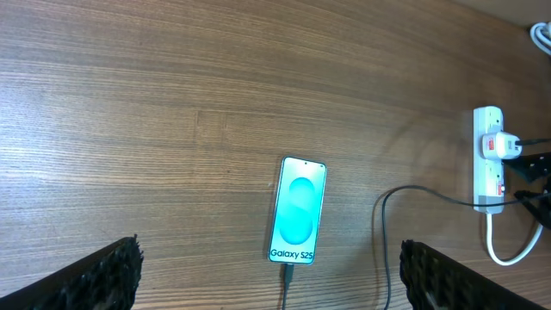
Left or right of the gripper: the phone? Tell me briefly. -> Right for the phone.
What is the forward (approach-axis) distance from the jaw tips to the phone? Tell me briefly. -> Close to 257 millimetres.
